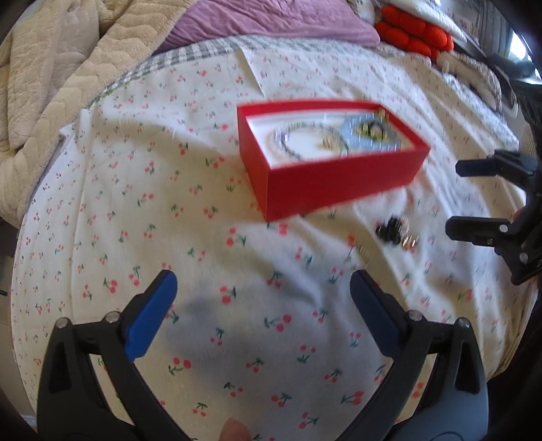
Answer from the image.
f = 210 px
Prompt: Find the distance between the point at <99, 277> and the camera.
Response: 14.2 cm

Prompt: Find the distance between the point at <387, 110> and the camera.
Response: 19.3 cm

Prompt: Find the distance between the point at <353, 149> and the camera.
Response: 16.9 cm

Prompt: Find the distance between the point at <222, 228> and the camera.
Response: 16.3 cm

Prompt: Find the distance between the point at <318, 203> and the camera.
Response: 16.6 cm

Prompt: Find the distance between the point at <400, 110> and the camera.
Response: 27.4 cm

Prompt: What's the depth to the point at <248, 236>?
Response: 16.0 cm

